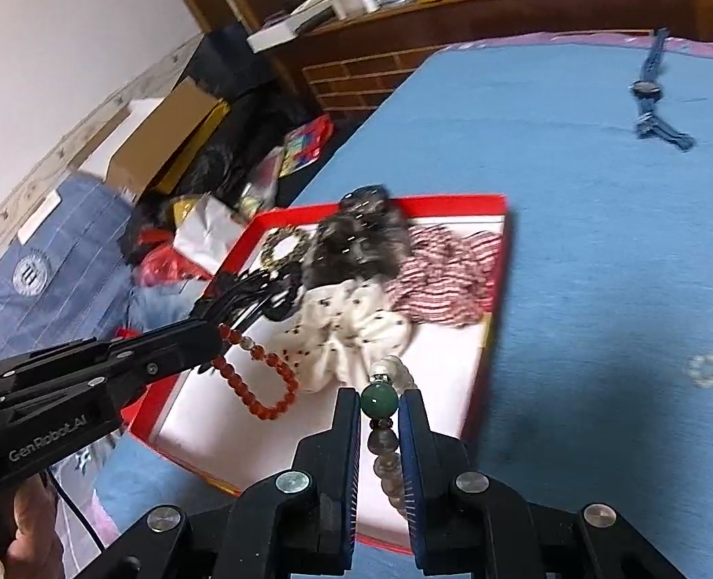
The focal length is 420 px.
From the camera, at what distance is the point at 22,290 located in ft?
3.108

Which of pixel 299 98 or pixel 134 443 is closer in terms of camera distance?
pixel 134 443

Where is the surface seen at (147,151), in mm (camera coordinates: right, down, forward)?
(-548, -358, 948)

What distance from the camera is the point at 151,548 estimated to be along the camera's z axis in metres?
0.057

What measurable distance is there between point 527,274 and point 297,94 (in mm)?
1225

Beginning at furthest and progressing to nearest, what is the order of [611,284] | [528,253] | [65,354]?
[528,253]
[611,284]
[65,354]

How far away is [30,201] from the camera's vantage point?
1.110 meters

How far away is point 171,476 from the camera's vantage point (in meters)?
0.294

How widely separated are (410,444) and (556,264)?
0.774 ft

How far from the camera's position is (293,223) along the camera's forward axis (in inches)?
16.98

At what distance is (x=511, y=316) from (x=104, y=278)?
3.977 ft

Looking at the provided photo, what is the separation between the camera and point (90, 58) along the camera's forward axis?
1141 millimetres

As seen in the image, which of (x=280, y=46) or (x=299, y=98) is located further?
(x=299, y=98)

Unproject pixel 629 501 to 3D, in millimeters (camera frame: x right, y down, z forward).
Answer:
(141, 111, 162)

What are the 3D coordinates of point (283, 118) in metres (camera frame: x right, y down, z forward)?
(-0.235, -0.542, 1.234)

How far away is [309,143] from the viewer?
1.123 m

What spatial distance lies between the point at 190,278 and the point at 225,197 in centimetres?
24.0

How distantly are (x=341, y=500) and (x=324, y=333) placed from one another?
20.9 cm

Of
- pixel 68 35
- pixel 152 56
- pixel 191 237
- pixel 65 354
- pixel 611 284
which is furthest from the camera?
pixel 152 56

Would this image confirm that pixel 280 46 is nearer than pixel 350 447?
No

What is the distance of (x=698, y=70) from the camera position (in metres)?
0.364

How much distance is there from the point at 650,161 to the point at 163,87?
1664mm

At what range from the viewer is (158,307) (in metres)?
0.958
